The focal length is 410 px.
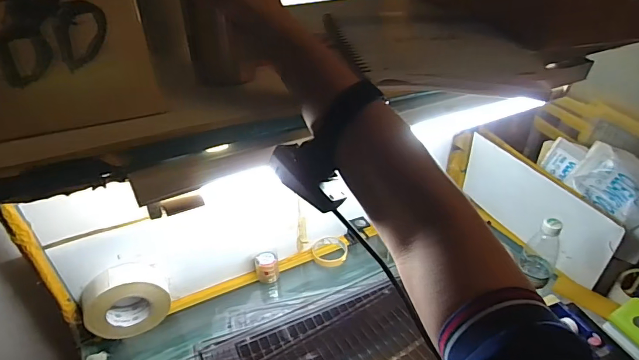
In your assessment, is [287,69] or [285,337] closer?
[287,69]

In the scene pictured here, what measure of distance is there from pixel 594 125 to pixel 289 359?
85.5 cm

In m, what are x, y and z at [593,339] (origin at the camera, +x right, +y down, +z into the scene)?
(0.531, 0.309, 0.751)

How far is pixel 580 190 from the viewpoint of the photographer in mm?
859

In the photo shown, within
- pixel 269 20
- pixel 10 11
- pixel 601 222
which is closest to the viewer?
pixel 10 11

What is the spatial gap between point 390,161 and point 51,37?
25.5 cm

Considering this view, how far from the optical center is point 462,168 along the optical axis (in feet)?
3.789

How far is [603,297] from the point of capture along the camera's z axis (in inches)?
33.33

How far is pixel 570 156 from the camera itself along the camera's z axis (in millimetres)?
935

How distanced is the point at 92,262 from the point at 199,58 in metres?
0.539

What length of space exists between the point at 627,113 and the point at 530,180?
0.775 feet

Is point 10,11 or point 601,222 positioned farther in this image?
point 601,222

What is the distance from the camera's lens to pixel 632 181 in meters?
0.793

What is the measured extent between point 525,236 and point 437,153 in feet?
1.047

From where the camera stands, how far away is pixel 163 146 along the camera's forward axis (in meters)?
0.360

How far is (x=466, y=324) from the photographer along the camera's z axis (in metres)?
0.235

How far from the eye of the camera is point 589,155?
0.882m

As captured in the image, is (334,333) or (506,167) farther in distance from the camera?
(506,167)

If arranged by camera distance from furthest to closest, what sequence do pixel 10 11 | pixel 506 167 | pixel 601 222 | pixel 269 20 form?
pixel 506 167
pixel 601 222
pixel 269 20
pixel 10 11

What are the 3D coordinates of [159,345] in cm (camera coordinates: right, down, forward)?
(-39.4, 41.2, 100.4)

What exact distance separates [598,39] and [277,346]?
2.547ft

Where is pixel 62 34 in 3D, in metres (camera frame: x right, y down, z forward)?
(-0.180, -0.102, 0.303)

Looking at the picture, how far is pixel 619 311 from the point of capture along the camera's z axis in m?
0.767
